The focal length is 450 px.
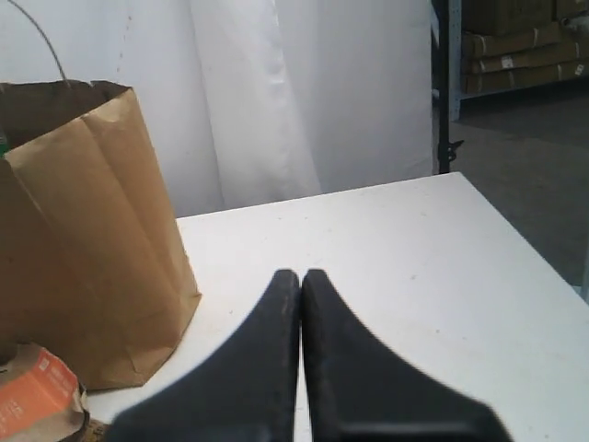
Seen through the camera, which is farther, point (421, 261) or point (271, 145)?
point (271, 145)

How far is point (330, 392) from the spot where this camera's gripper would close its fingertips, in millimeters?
59

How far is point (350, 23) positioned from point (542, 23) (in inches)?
87.24

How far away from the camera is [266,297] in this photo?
98mm

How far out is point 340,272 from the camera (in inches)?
21.95

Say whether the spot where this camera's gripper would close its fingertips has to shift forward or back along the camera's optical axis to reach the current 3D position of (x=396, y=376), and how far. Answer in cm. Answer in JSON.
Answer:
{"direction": "back", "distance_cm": 5.3}

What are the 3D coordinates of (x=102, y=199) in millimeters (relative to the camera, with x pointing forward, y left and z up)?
(382, 160, 2)

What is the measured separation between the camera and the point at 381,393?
6.1cm

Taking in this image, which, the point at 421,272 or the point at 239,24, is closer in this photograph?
the point at 421,272

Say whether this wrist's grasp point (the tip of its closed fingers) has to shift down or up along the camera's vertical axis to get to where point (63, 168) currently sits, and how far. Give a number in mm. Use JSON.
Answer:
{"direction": "up", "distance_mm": 60}

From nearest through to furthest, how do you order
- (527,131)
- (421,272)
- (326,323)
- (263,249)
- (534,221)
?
(326,323)
(421,272)
(263,249)
(534,221)
(527,131)

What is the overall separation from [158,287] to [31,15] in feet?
1.821

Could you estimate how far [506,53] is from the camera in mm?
2587

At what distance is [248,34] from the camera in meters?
0.713

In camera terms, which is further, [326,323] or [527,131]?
[527,131]

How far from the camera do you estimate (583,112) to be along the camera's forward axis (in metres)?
2.638

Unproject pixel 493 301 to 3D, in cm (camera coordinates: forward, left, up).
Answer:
(47.6, -20.8, -10.4)

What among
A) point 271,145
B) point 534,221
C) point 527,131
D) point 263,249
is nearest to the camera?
point 263,249

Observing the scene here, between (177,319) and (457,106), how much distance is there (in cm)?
266.3

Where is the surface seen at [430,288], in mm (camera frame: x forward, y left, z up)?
(508, -152, -97)

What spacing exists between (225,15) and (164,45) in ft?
0.420

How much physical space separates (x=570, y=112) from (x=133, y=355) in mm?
2914

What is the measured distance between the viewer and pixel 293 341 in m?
0.086

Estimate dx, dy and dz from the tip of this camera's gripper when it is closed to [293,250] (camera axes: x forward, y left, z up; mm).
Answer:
(493, 2, -33)

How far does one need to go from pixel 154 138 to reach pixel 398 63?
469 millimetres

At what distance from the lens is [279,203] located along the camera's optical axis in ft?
2.431

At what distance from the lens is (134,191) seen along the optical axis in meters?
0.408
